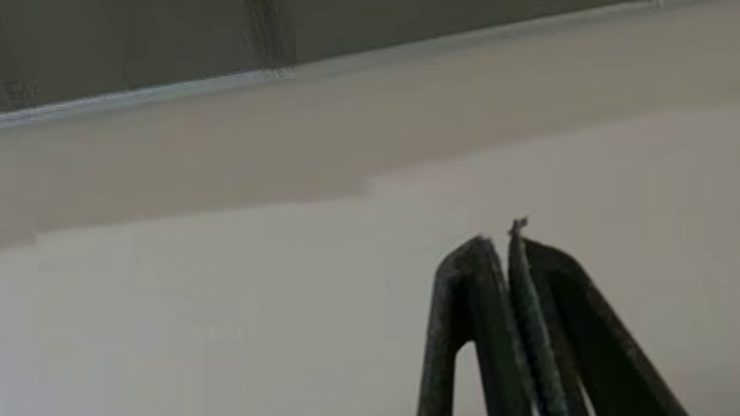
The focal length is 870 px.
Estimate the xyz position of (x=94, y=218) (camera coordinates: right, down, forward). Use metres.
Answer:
(-0.075, 0.003, 0.241)

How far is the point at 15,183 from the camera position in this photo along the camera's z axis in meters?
0.236

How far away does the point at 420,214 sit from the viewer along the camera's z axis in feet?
0.831

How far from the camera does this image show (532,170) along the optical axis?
0.257 metres

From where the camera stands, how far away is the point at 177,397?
283 millimetres

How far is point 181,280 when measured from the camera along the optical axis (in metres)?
0.256

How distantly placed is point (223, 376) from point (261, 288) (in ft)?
0.129

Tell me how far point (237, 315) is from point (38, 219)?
0.064 meters

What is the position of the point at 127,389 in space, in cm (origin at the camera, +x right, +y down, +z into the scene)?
(-7.8, 5.9, 27.7)

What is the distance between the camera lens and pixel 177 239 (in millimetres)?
247

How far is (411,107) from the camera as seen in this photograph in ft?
0.775

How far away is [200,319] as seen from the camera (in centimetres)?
26.5

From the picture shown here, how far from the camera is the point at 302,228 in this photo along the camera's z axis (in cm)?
24.9

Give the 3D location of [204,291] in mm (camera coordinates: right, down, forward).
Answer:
(-49, 25, 259)
